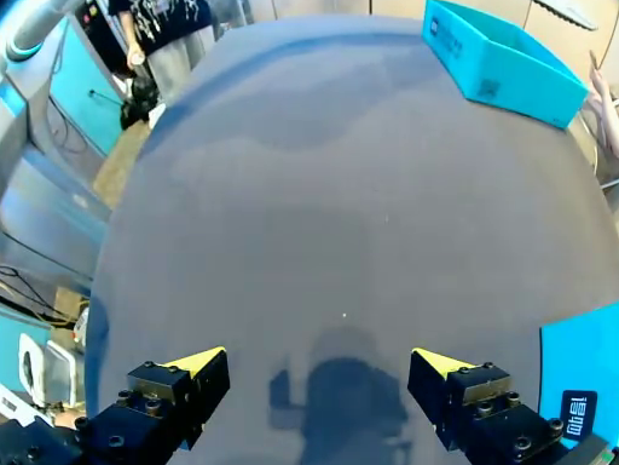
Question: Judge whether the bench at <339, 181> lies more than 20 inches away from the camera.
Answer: No.

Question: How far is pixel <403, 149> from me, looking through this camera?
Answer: 12.8 inches.

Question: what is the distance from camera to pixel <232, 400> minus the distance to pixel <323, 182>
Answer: -4.0 inches.

